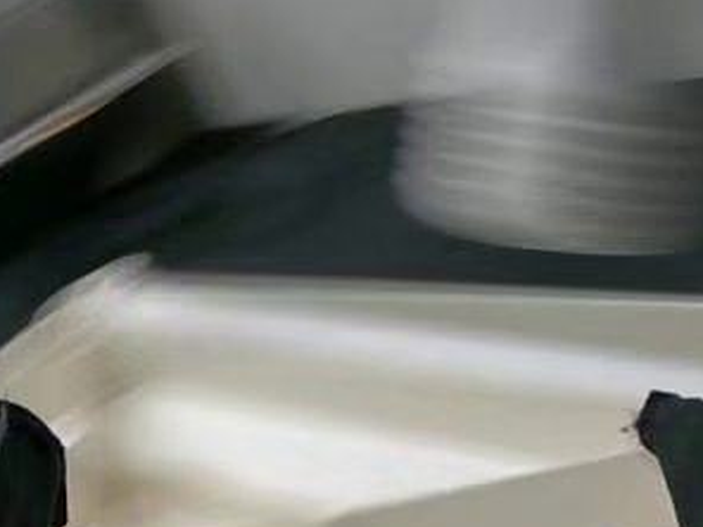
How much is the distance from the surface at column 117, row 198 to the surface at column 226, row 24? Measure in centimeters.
19.0 cm
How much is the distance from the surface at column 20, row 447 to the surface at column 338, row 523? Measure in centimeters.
23.6 cm
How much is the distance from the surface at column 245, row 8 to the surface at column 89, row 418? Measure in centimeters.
48.1 cm
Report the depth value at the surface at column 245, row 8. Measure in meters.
0.870 m
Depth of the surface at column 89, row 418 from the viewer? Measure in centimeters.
50.7 cm
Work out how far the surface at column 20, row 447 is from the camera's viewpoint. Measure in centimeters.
9.2 cm
